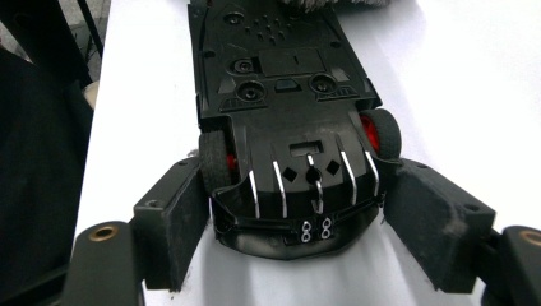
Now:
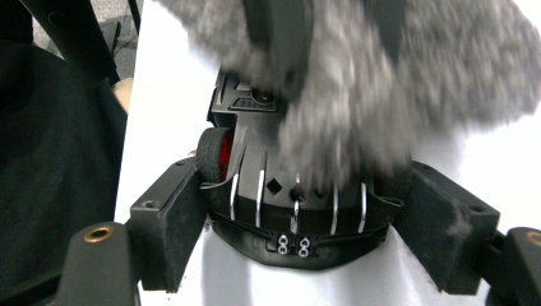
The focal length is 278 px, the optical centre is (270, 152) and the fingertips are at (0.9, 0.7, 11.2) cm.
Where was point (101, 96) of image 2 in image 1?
[70, 98]
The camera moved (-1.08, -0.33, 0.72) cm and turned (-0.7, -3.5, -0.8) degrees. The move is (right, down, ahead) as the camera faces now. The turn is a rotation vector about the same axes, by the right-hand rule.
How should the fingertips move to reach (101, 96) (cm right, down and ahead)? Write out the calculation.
Match in image 1: (70, 98)
Lens distortion: small
Without the rotation = (70, 98) rotated by (0.7, 3.5, 0.8) degrees = (95, 94)
Shift in x = 95 - 101 = -6 px, too small to triangulate
Estimated depth: about 26.6 cm
Right of the camera: about -16.3 cm
Down from the camera: about -5.5 cm
From the fingertips = (right, down, depth) - fingertips = (-16.3, -5.5, 26.6) - (0.9, 0.7, 11.2) = (-17.2, -6.2, 15.4) cm
Between the fingers? no
